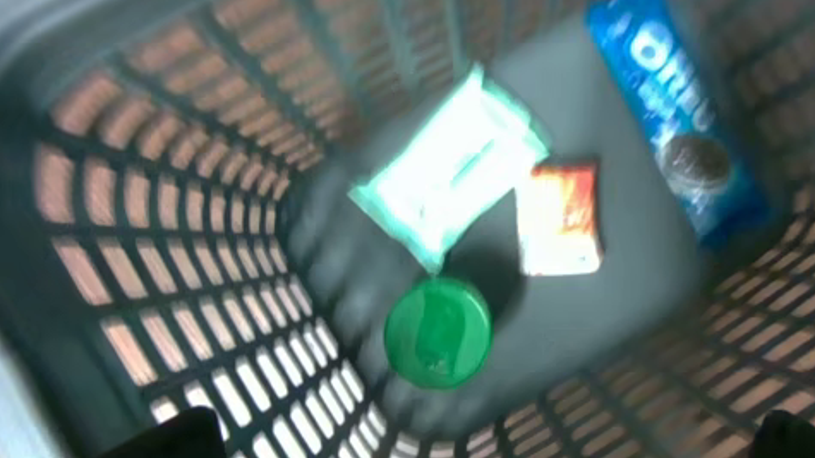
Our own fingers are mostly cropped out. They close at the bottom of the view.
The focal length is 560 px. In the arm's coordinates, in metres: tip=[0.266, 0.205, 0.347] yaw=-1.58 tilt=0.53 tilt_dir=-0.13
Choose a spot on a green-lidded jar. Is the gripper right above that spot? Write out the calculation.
Green-lidded jar: pixel (440, 319)
Going straight down, the gripper lands at: (453, 325)
Error right in the image: about -0.008 m
Error up in the image: about 0.004 m
Image right, in the arm's axes = (cos(yaw), sin(yaw)) = (cos(-1.58), sin(-1.58)) = (-0.009, -1.000)
Image up, in the arm's axes = (-sin(yaw), cos(yaw)) = (1.000, -0.009)
Move = error right * image right + error up * image up = -0.008 * (-0.009, -1.000) + 0.004 * (1.000, -0.009) = (0.004, 0.008) m
Goal = tip + move = (0.266, 0.205) + (0.004, 0.008) = (0.270, 0.213) m
Distance to move = sqrt(0.004^2 + 0.008^2) = 0.009 m
Lined up (within 0.02 m)? 0.009 < 0.02, so yes
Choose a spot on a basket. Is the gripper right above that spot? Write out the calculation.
Basket: pixel (177, 67)
Going straight down, the gripper lands at: (453, 325)
Error right in the image: about -0.115 m
Error up in the image: about 0.111 m
Image right, in the arm's axes = (cos(yaw), sin(yaw)) = (cos(-1.58), sin(-1.58)) = (-0.009, -1.000)
Image up, in the arm's axes = (-sin(yaw), cos(yaw)) = (1.000, -0.009)
Move = error right * image right + error up * image up = -0.115 * (-0.009, -1.000) + 0.111 * (1.000, -0.009) = (0.112, 0.114) m
Goal = tip + move = (0.266, 0.205) + (0.112, 0.114) = (0.378, 0.319) m
Distance to move = sqrt(0.112^2 + 0.114^2) = 0.160 m
Lined up (within 0.02 m)? 0.160 >= 0.02, so no
